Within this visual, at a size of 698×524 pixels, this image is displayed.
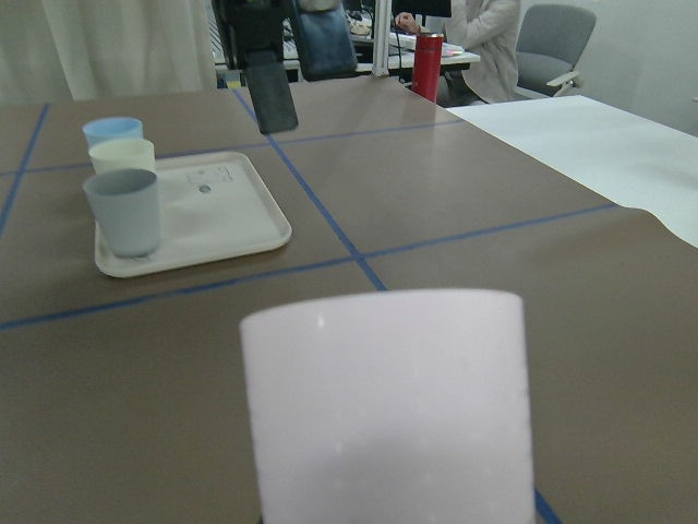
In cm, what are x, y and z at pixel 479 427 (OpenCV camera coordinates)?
(2.6, 3.4, 10.1)

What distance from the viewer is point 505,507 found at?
102mm

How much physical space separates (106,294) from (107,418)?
0.170m

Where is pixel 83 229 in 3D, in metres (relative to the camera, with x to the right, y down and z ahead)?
(-0.334, -0.038, 0.631)

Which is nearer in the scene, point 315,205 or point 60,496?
point 60,496

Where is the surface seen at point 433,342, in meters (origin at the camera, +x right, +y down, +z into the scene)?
(0.016, 0.016, 0.100)

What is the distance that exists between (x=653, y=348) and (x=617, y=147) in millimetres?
890

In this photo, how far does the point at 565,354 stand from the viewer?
45.9 centimetres

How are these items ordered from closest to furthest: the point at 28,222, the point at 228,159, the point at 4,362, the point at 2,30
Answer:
the point at 4,362
the point at 28,222
the point at 228,159
the point at 2,30

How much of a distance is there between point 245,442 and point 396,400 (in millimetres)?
309

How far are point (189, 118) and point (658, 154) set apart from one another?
1.054 meters

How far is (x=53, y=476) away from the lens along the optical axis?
1.137ft

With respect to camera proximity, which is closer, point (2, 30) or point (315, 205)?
point (315, 205)

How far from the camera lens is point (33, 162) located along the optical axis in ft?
2.659

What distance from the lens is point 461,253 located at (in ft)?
1.970

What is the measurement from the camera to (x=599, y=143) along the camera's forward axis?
1.230m

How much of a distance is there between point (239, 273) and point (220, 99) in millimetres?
693

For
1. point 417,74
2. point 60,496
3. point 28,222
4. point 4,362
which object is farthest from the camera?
point 417,74

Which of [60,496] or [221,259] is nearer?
[60,496]

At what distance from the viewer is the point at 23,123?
3.178 feet

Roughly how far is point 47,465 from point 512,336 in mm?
371

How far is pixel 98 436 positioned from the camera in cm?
37.6

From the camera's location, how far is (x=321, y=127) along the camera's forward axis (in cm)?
98.0
